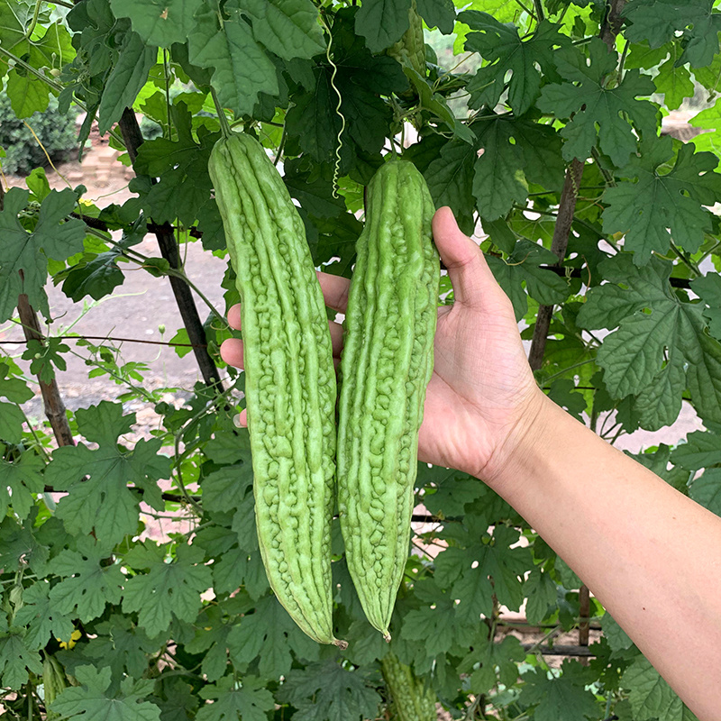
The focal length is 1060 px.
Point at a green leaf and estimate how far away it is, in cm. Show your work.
Pixel: (106, 475)
Opposite edges: (99, 536), (115, 405)
Size in the image = √((115 − 99)² + (536 − 405)²) = 132 px
Physical size ≈ 10.6 cm
Distance = focal length × physical size / size in the image = 1060 × 10.6 / 132 = 85.1 cm
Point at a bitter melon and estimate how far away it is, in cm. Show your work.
Pixel: (281, 378)
Opposite edges: (245, 133), (321, 642)
Size in the image = √((321 − 245)² + (642 − 133)²) = 515 px
Physical size ≈ 31.9 cm
Distance = focal length × physical size / size in the image = 1060 × 31.9 / 515 = 65.7 cm
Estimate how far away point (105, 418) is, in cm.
85.9
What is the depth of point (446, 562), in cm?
91.2
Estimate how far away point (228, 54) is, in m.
0.557
